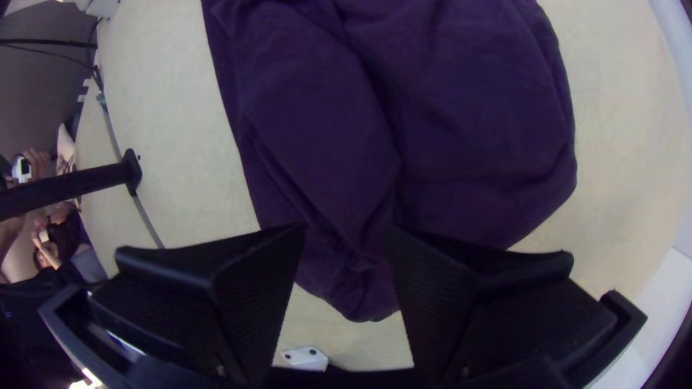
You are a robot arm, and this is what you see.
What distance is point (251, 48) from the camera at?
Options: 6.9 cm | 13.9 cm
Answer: 13.9 cm
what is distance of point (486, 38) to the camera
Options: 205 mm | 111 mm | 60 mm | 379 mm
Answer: 111 mm
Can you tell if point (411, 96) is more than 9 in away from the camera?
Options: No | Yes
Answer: No
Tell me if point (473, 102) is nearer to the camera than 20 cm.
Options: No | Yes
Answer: Yes
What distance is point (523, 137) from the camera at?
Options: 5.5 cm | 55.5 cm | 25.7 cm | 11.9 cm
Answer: 11.9 cm
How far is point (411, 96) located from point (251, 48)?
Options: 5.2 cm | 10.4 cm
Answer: 10.4 cm
